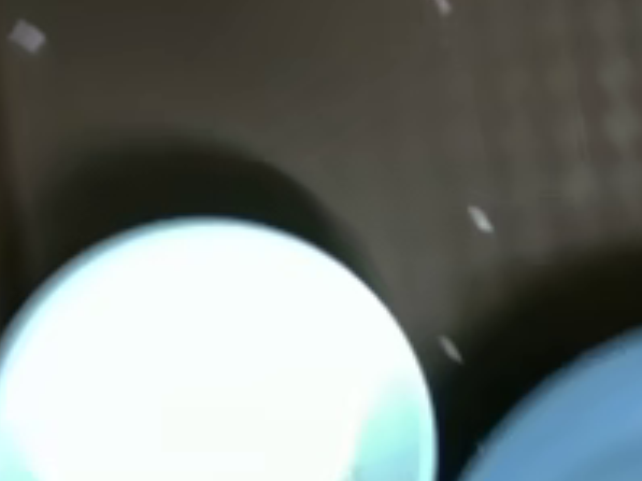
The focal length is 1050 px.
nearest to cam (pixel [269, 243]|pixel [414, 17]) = pixel [269, 243]
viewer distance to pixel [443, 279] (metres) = 0.34
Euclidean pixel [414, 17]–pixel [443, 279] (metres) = 0.08
